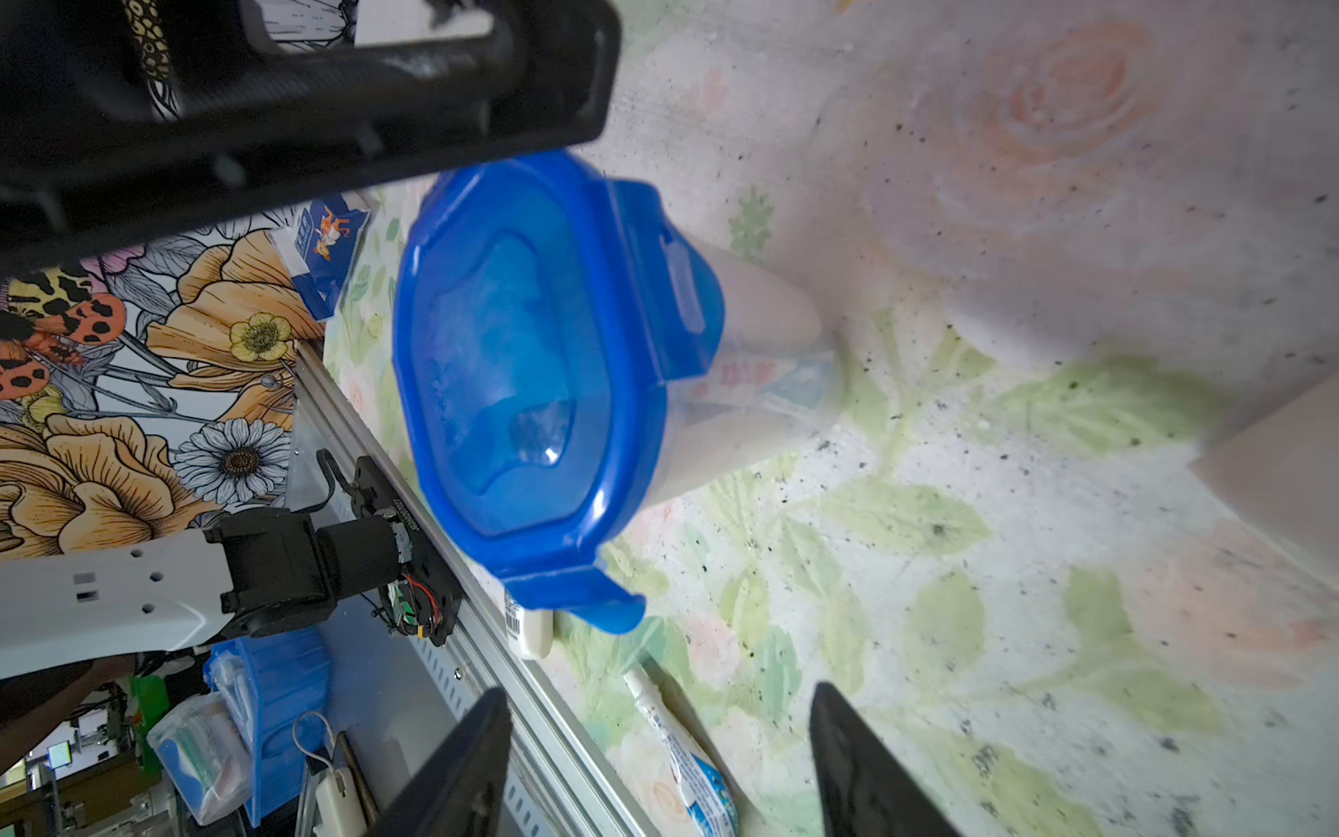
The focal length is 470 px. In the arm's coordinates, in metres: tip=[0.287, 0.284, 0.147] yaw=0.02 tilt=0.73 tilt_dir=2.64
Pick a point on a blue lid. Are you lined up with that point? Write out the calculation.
Blue lid: at (560, 306)
Where the gripper would land if it went straight down: (854, 532)
Error right in the image ≈ -0.015 m
Error up in the image ≈ 0.073 m
Image right, in the arm's axes = (cos(yaw), sin(yaw)) = (cos(0.02), sin(0.02)) = (1.000, 0.020)
Image up, in the arm's axes = (-sin(yaw), cos(yaw)) = (-0.020, 1.000)
Move = error right · image right + error up · image up = -0.015 · (1.000, 0.020) + 0.073 · (-0.020, 1.000) = (-0.016, 0.073) m
Target = tip + move = (0.287, 0.284) + (-0.016, 0.073) = (0.271, 0.357) m
Distance to move = √((-0.016)² + 0.073²) = 0.075 m
Lined up (within 0.02 m)? 0.075 ≥ 0.02, so no
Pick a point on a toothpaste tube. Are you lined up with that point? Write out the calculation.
Toothpaste tube: at (704, 792)
Where the gripper would land if it went straight down: (854, 532)
Error right in the image ≈ -0.065 m
Error up in the image ≈ -0.142 m
Image right, in the arm's axes = (cos(yaw), sin(yaw)) = (cos(0.02), sin(0.02)) = (1.000, 0.020)
Image up, in the arm's axes = (-sin(yaw), cos(yaw)) = (-0.020, 1.000)
Move = error right · image right + error up · image up = -0.065 · (1.000, 0.020) + (-0.142) · (-0.020, 1.000) = (-0.062, -0.143) m
Target = tip + move = (0.287, 0.284) + (-0.062, -0.143) = (0.225, 0.141) m
Distance to move = √((-0.062)² + (-0.143)²) = 0.156 m
Lined up (within 0.02 m)? 0.156 ≥ 0.02, so no
